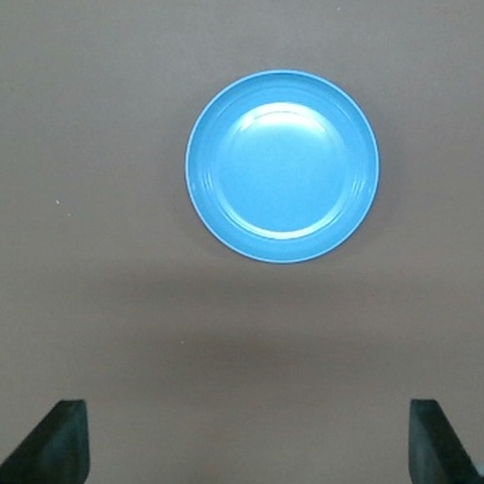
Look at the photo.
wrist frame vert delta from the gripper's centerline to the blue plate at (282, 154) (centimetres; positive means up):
8.0
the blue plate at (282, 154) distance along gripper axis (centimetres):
41.8
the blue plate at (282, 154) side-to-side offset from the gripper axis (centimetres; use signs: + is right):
0.7
